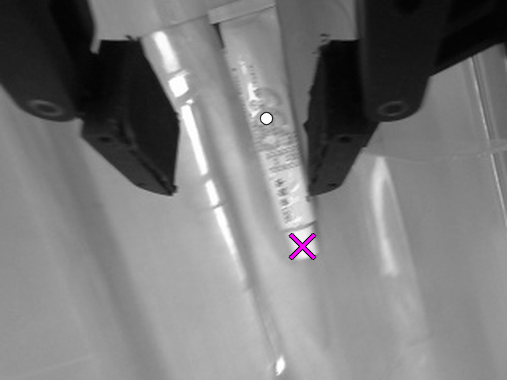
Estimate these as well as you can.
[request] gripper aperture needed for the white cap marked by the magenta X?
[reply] 1.4 cm.
